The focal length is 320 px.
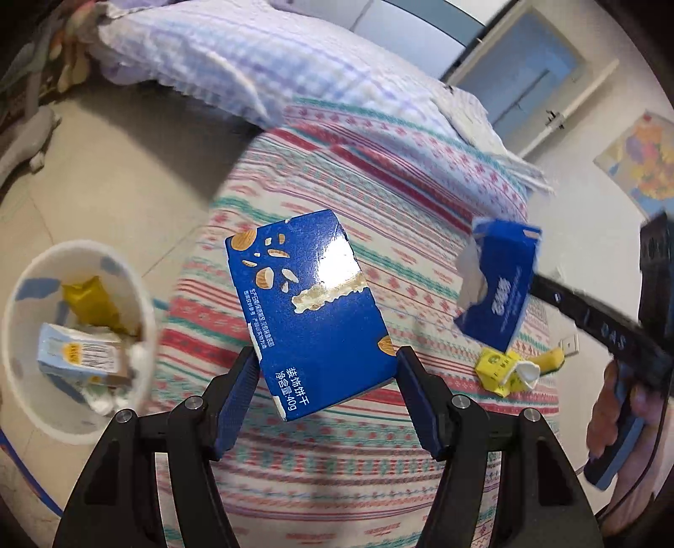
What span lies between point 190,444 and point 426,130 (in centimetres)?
46.3

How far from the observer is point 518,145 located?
157.3 cm

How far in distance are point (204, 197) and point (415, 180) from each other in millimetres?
527

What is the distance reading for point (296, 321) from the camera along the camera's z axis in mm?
98

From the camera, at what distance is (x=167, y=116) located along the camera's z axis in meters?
0.663

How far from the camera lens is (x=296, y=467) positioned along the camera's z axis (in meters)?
0.157

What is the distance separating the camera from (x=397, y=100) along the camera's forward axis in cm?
36.9

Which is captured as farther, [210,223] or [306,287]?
[210,223]

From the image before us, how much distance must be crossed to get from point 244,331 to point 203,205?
529 millimetres

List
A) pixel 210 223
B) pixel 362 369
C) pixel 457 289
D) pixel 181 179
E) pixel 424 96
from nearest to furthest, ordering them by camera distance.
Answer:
pixel 362 369
pixel 210 223
pixel 457 289
pixel 424 96
pixel 181 179

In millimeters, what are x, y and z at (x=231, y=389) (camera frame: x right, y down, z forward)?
(-31, 33, 74)

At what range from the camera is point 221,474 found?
0.135 meters

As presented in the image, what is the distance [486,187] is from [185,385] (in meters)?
0.453

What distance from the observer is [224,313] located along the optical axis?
19.6 cm

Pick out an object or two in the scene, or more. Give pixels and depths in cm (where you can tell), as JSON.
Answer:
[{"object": "light blue carton", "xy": [78, 356]}, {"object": "blue biscuit box", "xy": [310, 304], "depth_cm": 10.1}, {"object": "door", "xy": [518, 72]}, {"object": "white trash bin", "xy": [29, 273]}, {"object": "wall map", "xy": [645, 156]}, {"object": "yellow wrapper", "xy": [91, 302]}]

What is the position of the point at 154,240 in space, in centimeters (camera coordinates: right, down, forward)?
(-40.0, -10.1, 49.5)

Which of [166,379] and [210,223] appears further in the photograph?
[210,223]

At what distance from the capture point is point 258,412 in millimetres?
167
